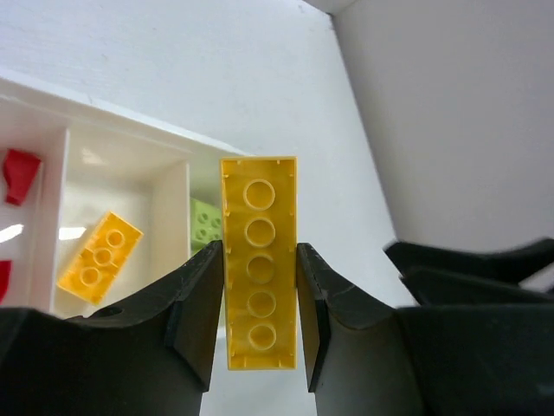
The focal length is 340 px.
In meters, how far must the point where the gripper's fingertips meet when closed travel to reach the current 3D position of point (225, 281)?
0.022

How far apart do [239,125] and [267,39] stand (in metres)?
0.179

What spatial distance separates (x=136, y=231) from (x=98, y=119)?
0.298 ft

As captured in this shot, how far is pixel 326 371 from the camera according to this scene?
72 mm

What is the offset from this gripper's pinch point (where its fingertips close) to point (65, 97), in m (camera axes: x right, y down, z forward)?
(-0.113, -0.080, 0.037)

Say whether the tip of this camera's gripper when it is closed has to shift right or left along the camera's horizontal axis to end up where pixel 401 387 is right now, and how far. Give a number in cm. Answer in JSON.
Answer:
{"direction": "right", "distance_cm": 2.0}

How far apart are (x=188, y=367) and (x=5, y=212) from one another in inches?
8.54

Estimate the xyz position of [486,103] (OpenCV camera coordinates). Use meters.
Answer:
(0.356, -0.187, 0.574)

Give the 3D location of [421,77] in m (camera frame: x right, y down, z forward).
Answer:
(0.270, -0.257, 0.639)

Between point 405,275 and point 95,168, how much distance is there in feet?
0.778

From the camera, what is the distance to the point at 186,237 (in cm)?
25.1

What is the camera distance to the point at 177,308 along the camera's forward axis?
7.9 centimetres

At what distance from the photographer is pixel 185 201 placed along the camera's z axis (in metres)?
0.259

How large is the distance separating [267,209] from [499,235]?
597mm

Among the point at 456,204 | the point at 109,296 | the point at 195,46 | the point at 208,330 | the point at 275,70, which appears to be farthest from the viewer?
the point at 456,204

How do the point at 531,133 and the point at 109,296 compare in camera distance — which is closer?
the point at 109,296

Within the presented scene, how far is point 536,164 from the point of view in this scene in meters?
0.540

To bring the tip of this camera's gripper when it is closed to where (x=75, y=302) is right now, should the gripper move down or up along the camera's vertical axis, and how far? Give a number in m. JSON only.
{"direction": "down", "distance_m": 0.049}

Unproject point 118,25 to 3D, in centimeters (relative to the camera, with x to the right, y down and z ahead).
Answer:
(-15.8, -18.3, 32.8)

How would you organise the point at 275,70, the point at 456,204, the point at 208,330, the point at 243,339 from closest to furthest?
1. the point at 208,330
2. the point at 243,339
3. the point at 275,70
4. the point at 456,204

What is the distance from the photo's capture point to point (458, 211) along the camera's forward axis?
626 mm

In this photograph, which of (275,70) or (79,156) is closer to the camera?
(79,156)

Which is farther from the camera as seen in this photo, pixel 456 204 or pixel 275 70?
pixel 456 204

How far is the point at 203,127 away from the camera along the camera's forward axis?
375 millimetres

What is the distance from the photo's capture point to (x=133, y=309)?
0.076m

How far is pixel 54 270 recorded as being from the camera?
18.4 cm

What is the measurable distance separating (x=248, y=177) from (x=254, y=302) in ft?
0.173
